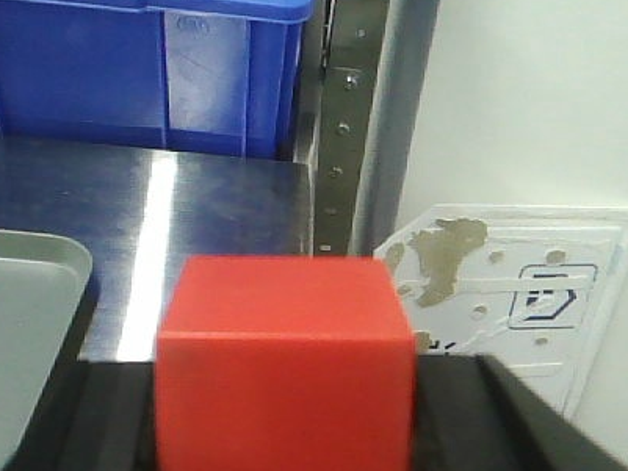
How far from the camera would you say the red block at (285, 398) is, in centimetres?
10.0cm
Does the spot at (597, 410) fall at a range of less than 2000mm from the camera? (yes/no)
yes
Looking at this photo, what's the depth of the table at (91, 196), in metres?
0.547m
